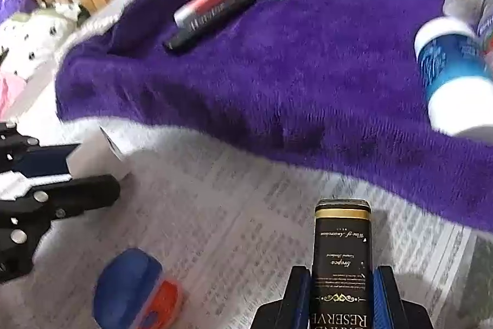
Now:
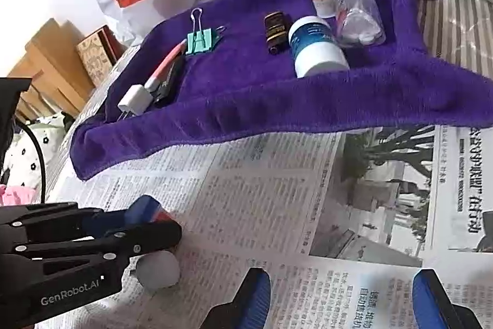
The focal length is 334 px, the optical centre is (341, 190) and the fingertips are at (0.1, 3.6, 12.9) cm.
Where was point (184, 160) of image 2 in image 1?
[208, 163]
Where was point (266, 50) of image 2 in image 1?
[367, 34]
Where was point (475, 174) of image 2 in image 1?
out of view
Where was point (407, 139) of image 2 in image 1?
out of view
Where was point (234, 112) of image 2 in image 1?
[318, 133]
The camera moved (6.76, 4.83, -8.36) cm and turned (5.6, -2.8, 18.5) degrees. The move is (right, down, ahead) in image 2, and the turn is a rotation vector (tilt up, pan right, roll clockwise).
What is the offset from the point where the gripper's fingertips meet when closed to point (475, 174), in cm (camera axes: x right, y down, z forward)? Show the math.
In image 1: out of view, so can't triangulate
Estimated depth ≈ 17.3 cm
Right of the camera ≈ 7.3 cm
Down from the camera ≈ -0.9 cm
From the fingertips = (right, down, depth) - fingertips = (7.3, -0.9, 17.3) - (0.1, 3.6, 12.9) = (7.2, -4.5, 4.4) cm
Would closing now pinch that exact spot? no
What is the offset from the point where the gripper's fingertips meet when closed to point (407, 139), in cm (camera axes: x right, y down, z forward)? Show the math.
In image 1: out of view, so can't triangulate
Estimated depth ≈ 19.8 cm
Right of the camera = (x - centre x) · depth / focal length = (407 - 341) · 19.8 / 334 = 3.9 cm
Down from the camera = (y - centre y) · depth / focal length = (139 - 190) · 19.8 / 334 = -3.0 cm
From the fingertips = (right, down, depth) - fingertips = (3.9, -3.0, 19.8) - (0.1, 3.6, 12.9) = (3.8, -6.6, 6.9) cm
Would closing now pinch that exact spot? no
